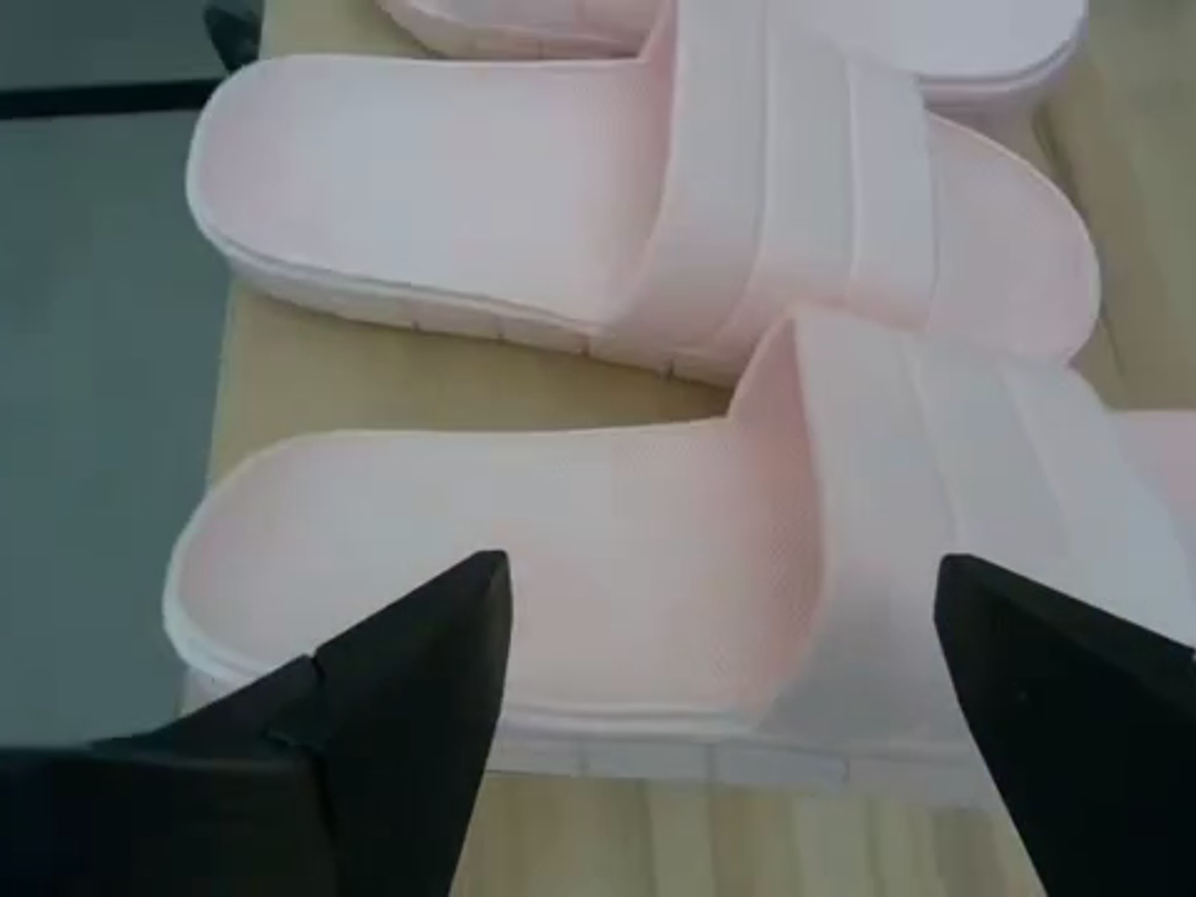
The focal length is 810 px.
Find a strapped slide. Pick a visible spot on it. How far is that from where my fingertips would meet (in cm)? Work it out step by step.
Where the fingertips would meet: at (730, 596), depth ≈ 11.0 cm
Strapped slide: at (576, 208), depth ≈ 21.8 cm
Forward = object depth − fingertip depth = 21.8 − 11.0 = 10.8 cm
Right of the fingertips ≈ -3.1 cm
Down from the fingertips ≈ -8.6 cm
Straight-line distance = √(forward² + right² + down²) = √(10.8² + (-3.1)² + (-8.6)²) = 14.1 cm
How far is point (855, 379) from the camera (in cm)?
16.9
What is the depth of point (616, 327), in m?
0.205
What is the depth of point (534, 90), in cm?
23.3
